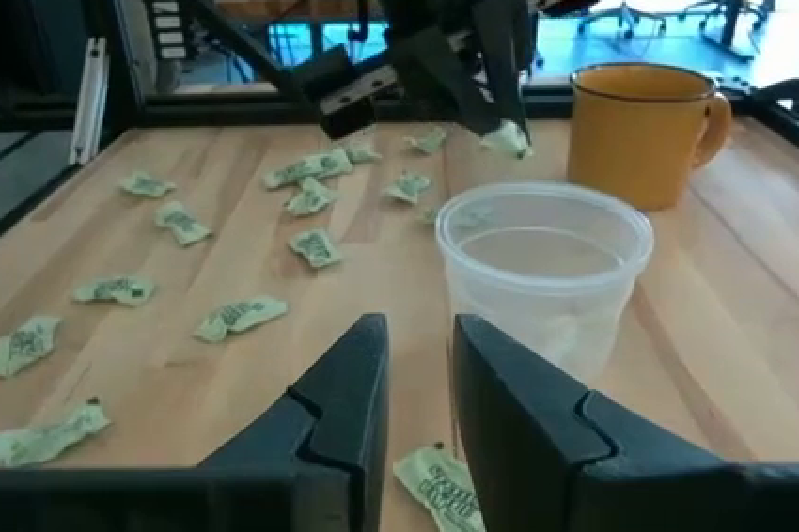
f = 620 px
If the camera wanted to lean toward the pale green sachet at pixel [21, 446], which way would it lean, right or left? Left.
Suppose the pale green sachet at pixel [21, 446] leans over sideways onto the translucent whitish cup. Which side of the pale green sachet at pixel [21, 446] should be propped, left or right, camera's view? Right.
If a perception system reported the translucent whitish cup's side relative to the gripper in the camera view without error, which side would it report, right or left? Right.
